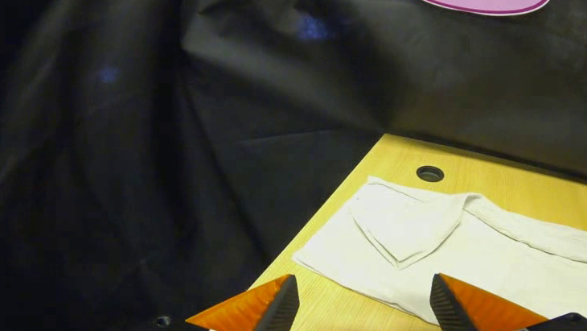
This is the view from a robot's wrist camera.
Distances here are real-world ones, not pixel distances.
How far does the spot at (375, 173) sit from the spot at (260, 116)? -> I get 18.3 centimetres.
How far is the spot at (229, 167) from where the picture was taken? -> Its depth is about 40.3 centimetres.
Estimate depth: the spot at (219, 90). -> Maybe 35.1 centimetres.
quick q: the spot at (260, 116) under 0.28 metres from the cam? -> No
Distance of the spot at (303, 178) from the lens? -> About 38.4 centimetres from the camera.
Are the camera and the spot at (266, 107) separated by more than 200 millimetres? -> Yes
